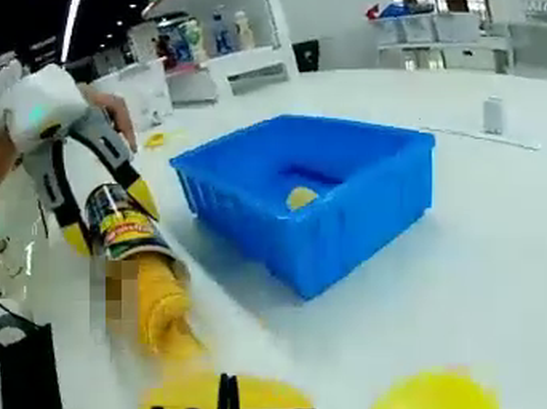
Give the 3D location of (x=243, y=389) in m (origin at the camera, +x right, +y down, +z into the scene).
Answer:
(-0.008, 0.057, 0.092)

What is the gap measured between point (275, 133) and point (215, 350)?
29.6 centimetres

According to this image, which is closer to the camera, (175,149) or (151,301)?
(151,301)

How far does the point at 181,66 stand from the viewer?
121.2cm

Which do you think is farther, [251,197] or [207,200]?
[207,200]

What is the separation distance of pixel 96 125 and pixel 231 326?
0.23 metres

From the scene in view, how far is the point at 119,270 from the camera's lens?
8.51 inches

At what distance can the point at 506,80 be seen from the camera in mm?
738

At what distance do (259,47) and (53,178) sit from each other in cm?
125.6

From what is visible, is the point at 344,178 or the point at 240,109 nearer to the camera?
the point at 344,178

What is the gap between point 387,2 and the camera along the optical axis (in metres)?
2.90

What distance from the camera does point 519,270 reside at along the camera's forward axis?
7.91 inches

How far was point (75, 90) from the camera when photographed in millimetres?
244

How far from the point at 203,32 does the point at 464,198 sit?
154.9 centimetres

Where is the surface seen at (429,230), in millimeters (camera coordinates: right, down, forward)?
(138, 22, 274)

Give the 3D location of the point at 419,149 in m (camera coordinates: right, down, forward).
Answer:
(0.118, -0.044, 0.249)

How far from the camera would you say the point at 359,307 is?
0.712ft

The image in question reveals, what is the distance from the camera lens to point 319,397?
0.16 meters

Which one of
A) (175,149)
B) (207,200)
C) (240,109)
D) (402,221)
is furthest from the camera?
(240,109)

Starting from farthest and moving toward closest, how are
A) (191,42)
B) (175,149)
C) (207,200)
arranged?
(191,42)
(175,149)
(207,200)

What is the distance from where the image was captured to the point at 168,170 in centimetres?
59.0

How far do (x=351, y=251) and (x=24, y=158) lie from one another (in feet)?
1.01

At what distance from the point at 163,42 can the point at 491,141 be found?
1465 millimetres
